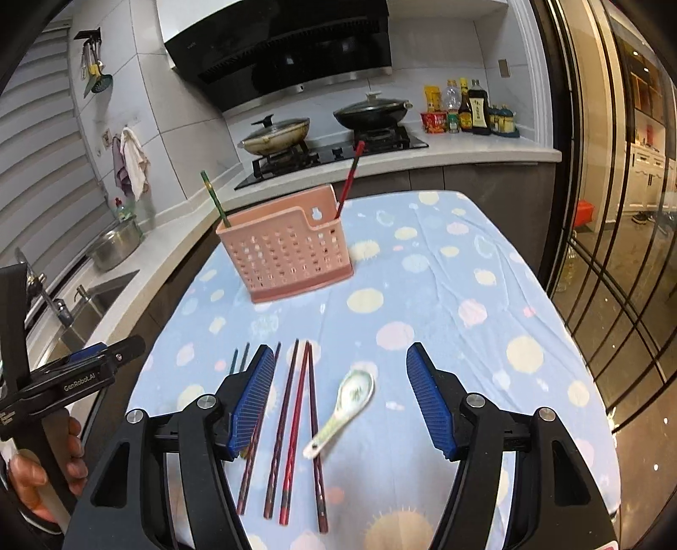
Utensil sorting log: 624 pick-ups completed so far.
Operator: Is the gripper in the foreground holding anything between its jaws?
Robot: No, the gripper's jaws are open and holding nothing.
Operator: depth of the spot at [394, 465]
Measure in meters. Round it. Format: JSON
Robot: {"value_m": 0.20}
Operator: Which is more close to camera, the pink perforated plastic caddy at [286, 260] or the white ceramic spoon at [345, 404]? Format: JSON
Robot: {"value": "white ceramic spoon"}
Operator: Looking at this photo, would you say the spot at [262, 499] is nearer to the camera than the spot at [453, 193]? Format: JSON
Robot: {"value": true}
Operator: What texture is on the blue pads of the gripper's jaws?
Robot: Raised parallel ridges
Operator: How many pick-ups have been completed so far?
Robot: 624 pick-ups
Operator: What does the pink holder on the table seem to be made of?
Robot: It seems to be made of plastic.
